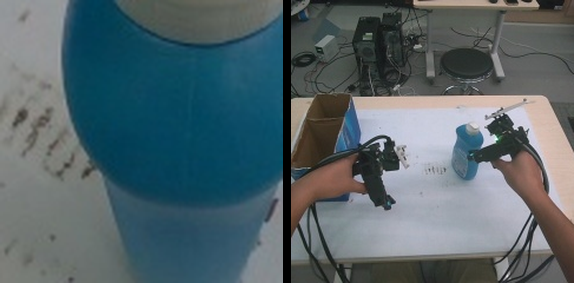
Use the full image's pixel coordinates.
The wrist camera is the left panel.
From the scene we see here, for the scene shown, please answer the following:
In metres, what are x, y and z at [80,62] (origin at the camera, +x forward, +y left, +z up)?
(0.100, 0.011, 0.014)

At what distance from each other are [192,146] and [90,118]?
0.020 meters

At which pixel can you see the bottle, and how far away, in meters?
[200,115], 0.091 meters

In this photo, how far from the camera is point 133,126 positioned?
9.5 centimetres

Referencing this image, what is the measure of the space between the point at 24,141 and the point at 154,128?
0.634 feet

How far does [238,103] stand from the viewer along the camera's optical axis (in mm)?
90

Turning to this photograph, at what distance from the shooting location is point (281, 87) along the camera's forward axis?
9.2 centimetres

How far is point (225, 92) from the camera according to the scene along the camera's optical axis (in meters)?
0.090

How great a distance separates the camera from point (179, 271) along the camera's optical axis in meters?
0.156

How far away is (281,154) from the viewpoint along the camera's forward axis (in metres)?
0.096

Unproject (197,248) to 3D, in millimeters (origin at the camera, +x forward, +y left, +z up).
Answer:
(131, -14, -26)

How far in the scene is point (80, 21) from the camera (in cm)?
9.9

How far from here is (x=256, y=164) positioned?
0.310 ft
